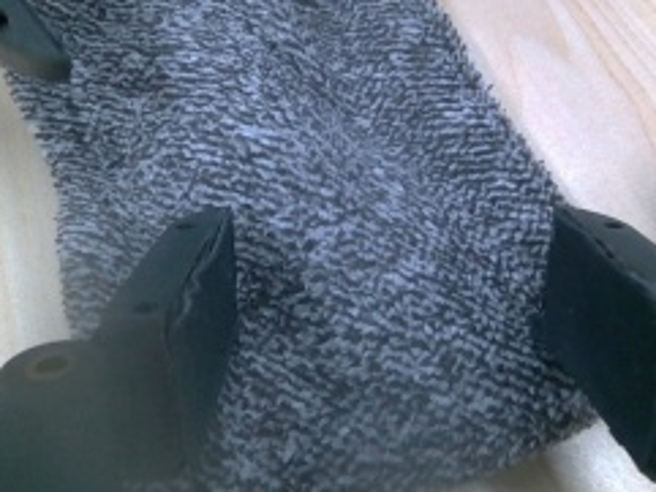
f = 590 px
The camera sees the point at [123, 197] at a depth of 3.9 in.
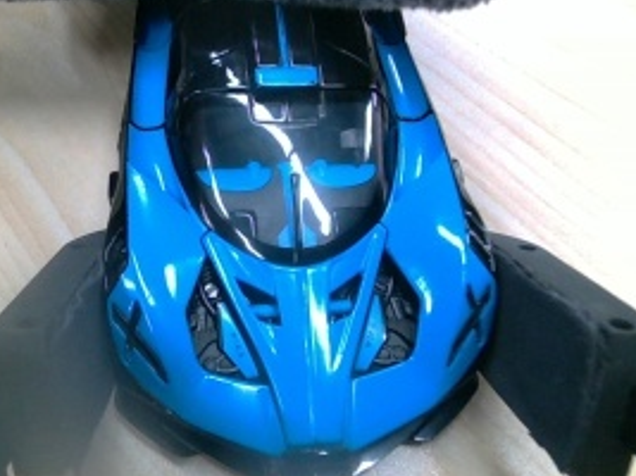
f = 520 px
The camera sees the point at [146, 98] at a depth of 3.3 in.
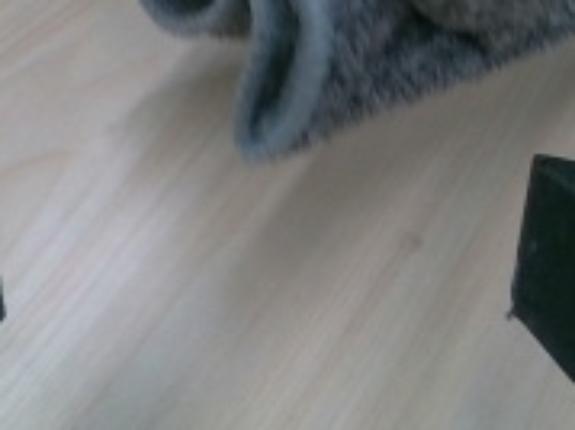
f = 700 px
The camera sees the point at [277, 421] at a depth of 6.5 in.
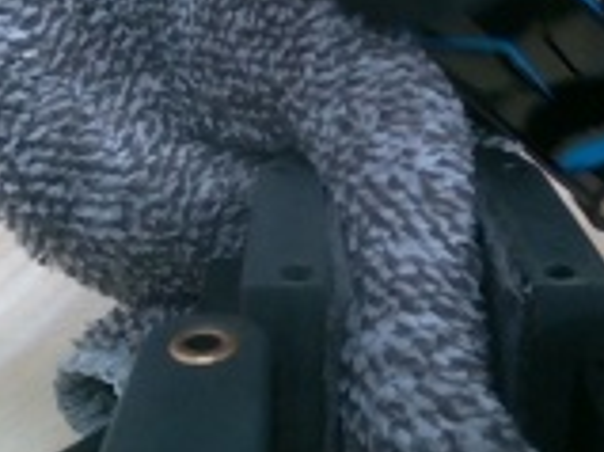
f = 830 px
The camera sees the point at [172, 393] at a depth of 2.6 in.
